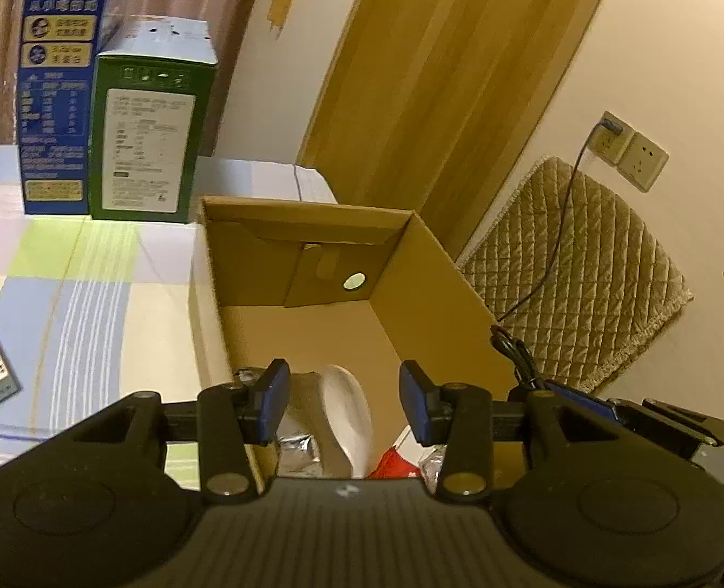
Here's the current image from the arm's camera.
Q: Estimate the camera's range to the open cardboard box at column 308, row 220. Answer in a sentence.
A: Along the camera's viewing axis, the open cardboard box at column 308, row 220 is 34.9 centimetres out.
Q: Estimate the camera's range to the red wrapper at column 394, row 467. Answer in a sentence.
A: Along the camera's viewing axis, the red wrapper at column 394, row 467 is 28.9 centimetres out.
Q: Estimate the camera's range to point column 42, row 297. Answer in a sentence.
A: Along the camera's viewing axis, point column 42, row 297 is 30.4 centimetres out.
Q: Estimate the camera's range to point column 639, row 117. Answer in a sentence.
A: Along the camera's viewing axis, point column 639, row 117 is 58.6 centimetres out.
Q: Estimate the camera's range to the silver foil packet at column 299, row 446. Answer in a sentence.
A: Along the camera's viewing axis, the silver foil packet at column 299, row 446 is 24.9 centimetres out.
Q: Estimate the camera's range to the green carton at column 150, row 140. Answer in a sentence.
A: Along the camera's viewing axis, the green carton at column 150, row 140 is 36.2 centimetres out.
